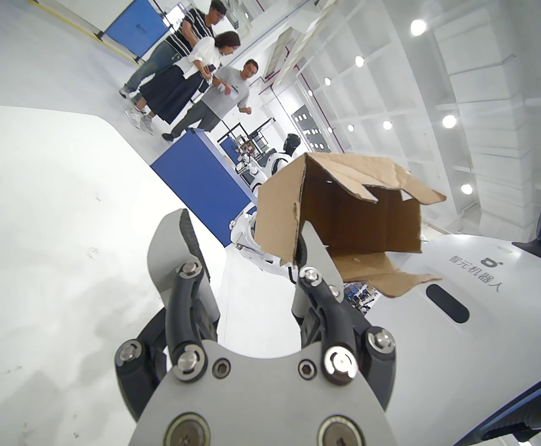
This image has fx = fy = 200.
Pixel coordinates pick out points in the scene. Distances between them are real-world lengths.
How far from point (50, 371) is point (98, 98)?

~2.73 m

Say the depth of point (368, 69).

That's 3.67 m.

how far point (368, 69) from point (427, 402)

Close to 5.06 m.

